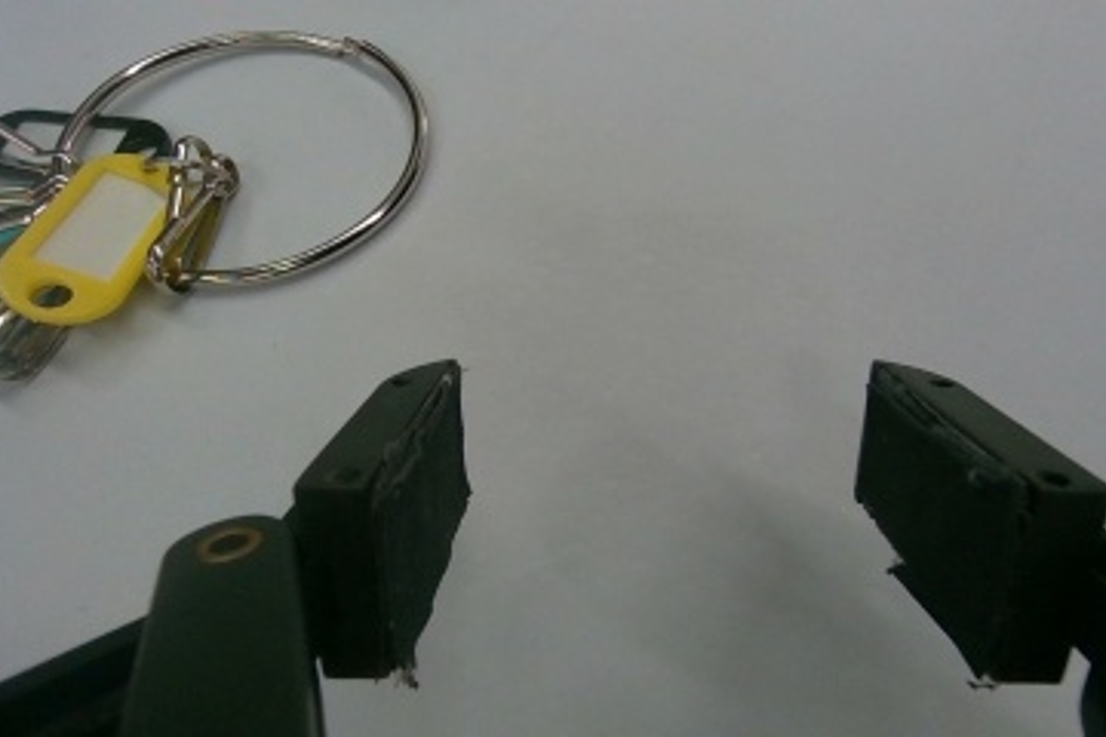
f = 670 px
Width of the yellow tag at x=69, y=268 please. Around 25 mm.
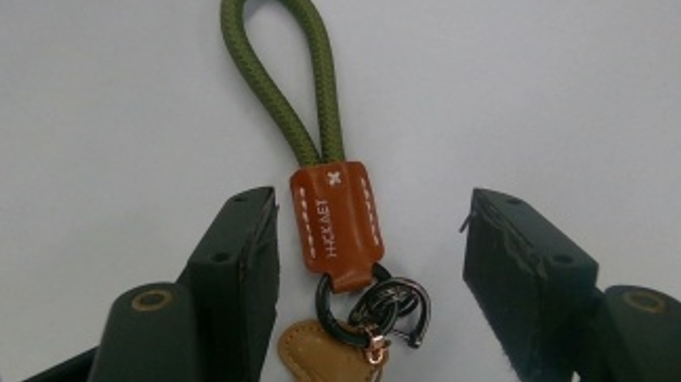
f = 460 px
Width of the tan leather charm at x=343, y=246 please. Around 25 mm.
